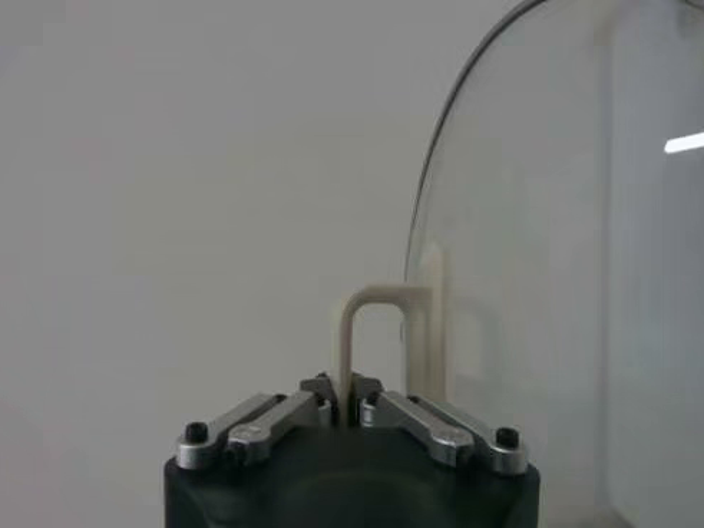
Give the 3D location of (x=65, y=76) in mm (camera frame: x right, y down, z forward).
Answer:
(-375, -245, 589)

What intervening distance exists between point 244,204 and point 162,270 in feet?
0.432

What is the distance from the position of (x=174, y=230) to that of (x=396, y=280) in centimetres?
28.1

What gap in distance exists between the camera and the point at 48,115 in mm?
589

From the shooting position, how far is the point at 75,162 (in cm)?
58.6

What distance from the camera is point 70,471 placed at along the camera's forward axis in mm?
567

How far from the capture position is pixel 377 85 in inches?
22.75

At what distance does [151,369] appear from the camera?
0.569m

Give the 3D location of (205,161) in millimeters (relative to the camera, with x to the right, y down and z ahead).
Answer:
(-183, -128, 578)

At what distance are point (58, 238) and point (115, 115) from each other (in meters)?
0.175

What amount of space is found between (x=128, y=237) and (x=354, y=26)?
0.385m

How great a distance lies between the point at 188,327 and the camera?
57.0 centimetres

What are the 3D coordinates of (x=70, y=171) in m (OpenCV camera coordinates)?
(-0.365, -0.120, 0.586)

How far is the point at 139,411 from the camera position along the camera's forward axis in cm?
56.8

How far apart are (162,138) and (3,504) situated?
1.666 ft

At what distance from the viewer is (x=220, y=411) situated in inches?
22.31

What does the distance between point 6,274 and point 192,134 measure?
0.999ft

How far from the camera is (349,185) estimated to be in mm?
573
